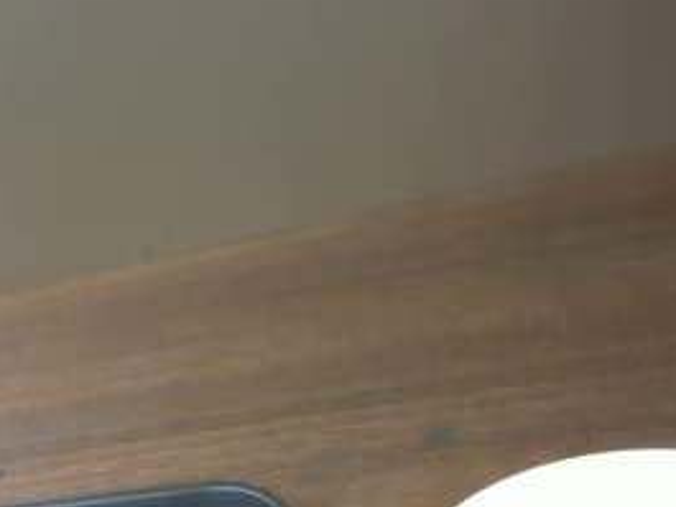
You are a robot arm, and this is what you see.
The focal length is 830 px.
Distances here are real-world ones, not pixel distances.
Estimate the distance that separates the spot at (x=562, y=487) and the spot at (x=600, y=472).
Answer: Around 0.014 m.
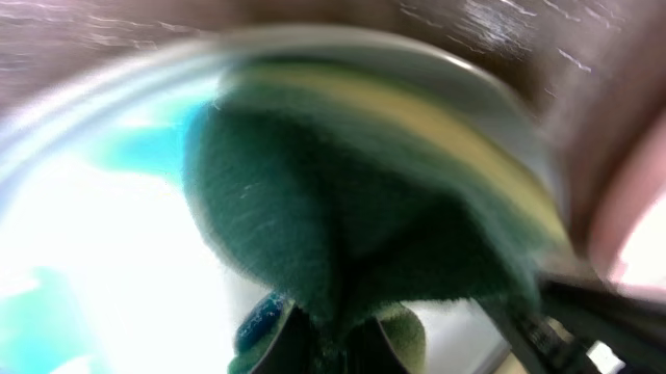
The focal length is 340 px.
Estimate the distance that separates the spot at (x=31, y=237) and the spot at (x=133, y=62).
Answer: Around 0.056 m.
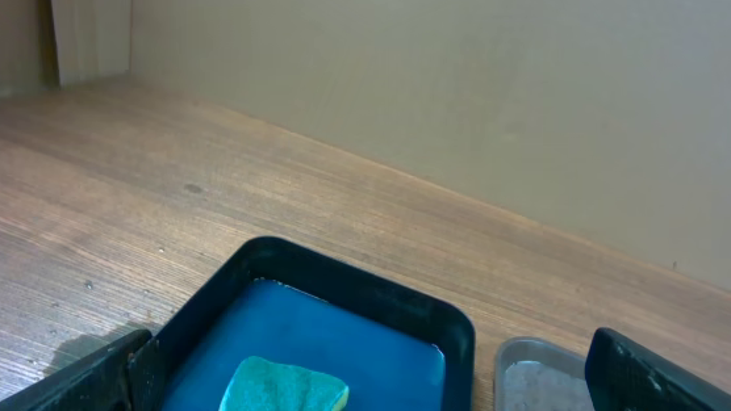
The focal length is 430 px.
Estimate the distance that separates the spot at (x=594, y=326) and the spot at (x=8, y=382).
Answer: Around 0.473 m.
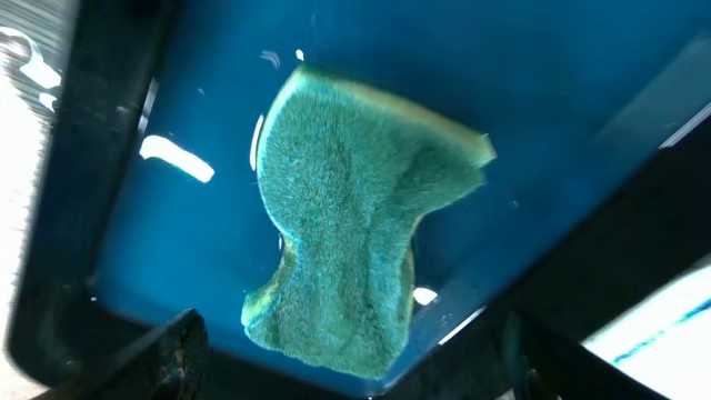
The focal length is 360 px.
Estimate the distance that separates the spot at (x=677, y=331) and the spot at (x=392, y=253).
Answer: Around 0.177 m.
